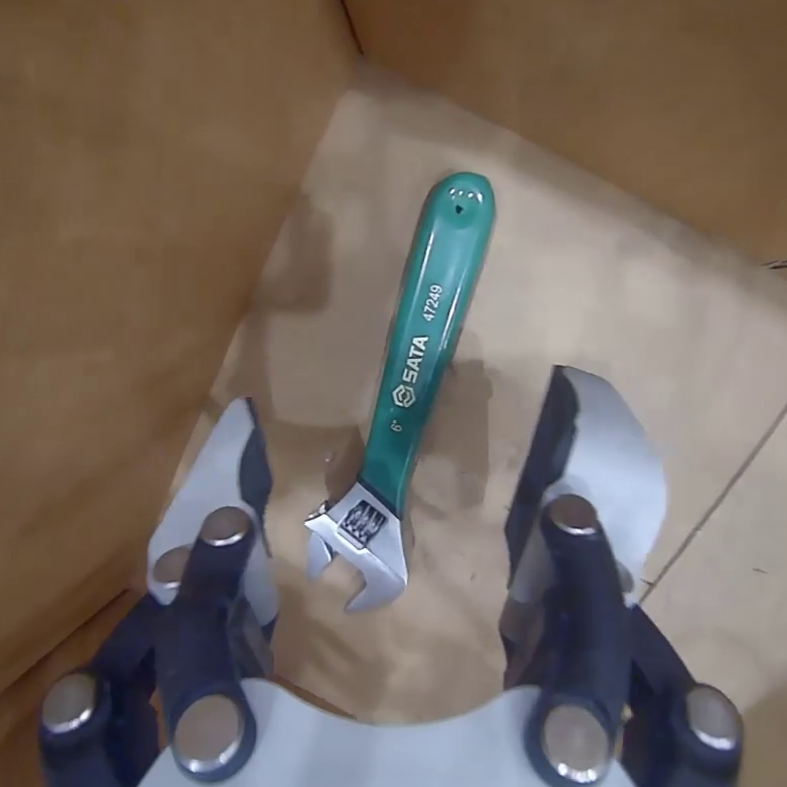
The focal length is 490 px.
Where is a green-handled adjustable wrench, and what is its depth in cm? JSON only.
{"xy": [361, 529], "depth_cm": 16.6}
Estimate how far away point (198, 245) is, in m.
0.12
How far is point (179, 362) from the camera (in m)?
0.14
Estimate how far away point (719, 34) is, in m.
0.07
